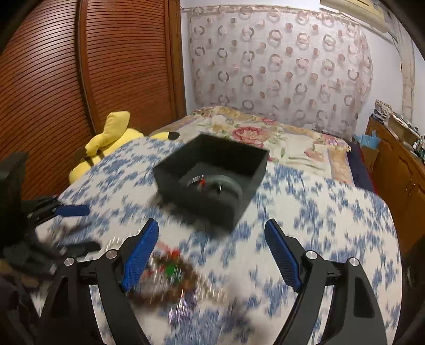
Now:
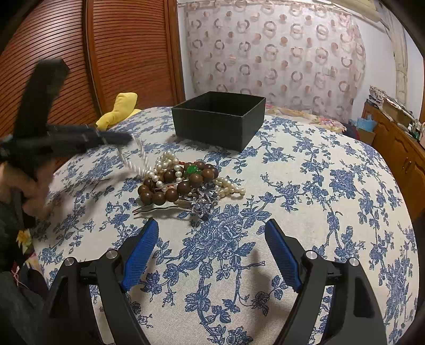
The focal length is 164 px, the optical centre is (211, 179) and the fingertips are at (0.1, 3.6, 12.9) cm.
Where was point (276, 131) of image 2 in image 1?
[277, 192]
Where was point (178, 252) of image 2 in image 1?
out of view
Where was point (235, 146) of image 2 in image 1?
[225, 224]
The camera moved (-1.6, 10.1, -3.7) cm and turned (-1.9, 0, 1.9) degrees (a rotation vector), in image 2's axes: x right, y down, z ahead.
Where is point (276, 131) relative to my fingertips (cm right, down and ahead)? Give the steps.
In image 1: (277, 192)
Lens distortion: too large to triangulate
Depth by eye ≈ 28.8 cm
Right of the camera ≈ 12.4 cm
Down from the camera ≈ -9.2 cm
From the fingertips = (right, down, depth) - fingertips = (12.4, -9.2, 28.8) - (0.1, 3.6, 12.9) = (12.3, -12.8, 15.9) cm
Between the fingers? no
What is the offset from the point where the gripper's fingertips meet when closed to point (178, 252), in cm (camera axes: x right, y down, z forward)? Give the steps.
In image 1: out of view, so can't triangulate
Depth by eye ≈ 13.1 cm
Right of the camera ≈ -2.9 cm
Down from the camera ≈ 6.4 cm
From the fingertips = (right, down, depth) - fingertips = (-2.9, 6.4, 13.1) - (0.1, 3.6, 12.9) = (-3.0, 2.8, 0.2) cm
Between the fingers? no
